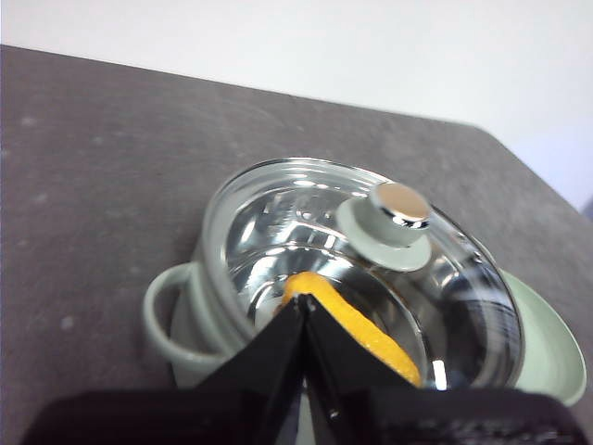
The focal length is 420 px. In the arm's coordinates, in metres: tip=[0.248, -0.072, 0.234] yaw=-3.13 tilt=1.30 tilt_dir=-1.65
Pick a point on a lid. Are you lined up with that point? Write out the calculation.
Lid: at (343, 222)
Going straight down, the gripper lands: below the image
Gap right in the image ≈ 0.047 m
Gap up in the image ≈ 0.136 m
Image right, in the arm's axes = (cos(yaw), sin(yaw)) = (cos(-3.13), sin(-3.13)) = (-1.000, -0.012)
Image up, in the arm's axes = (-sin(yaw), cos(yaw)) = (0.012, -1.000)
Move = gap right × image right + gap up × image up = 0.047 × (-1.000, -0.012) + 0.136 × (0.012, -1.000) = (-0.045, -0.137) m
Target = tip + move = (0.248, -0.072) + (-0.045, -0.137) = (0.203, -0.209) m
Distance to move = √((-0.045)² + (-0.137)²) = 0.144 m
Lined up (within 0.02 m)? 0.144 ≥ 0.02, so no
